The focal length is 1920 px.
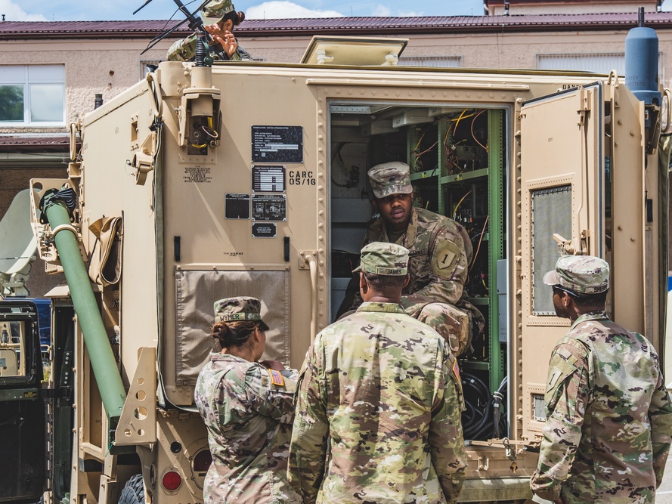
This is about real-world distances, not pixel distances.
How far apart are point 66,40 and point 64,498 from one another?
102 ft

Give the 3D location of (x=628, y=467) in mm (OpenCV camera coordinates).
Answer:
(1307, 963, 8550)

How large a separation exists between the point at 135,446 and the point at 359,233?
10.8ft

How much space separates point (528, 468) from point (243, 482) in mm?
2613

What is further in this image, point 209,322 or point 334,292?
point 334,292

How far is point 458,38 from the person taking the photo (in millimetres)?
43508

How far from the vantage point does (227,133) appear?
10.3 metres

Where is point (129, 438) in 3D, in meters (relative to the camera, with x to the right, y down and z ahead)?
(-1.05, 0.95, 9.75)

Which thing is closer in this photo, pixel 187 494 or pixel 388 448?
pixel 388 448

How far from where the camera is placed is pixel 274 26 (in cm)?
4427

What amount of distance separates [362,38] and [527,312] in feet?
8.78

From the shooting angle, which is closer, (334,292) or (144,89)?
(144,89)

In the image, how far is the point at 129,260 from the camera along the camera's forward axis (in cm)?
1123

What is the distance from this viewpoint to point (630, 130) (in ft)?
33.9

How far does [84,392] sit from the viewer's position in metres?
12.7

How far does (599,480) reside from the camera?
28.2ft

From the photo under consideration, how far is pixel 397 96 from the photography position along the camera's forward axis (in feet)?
35.0

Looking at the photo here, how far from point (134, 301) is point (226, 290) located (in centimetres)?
107

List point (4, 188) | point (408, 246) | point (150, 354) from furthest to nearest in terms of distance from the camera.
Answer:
1. point (4, 188)
2. point (408, 246)
3. point (150, 354)

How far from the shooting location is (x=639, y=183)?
34.0 ft

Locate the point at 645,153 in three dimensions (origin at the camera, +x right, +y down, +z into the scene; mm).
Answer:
(1684, -535, 10421)

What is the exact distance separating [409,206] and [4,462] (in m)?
3.75

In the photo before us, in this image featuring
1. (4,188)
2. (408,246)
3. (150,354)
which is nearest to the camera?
(150,354)
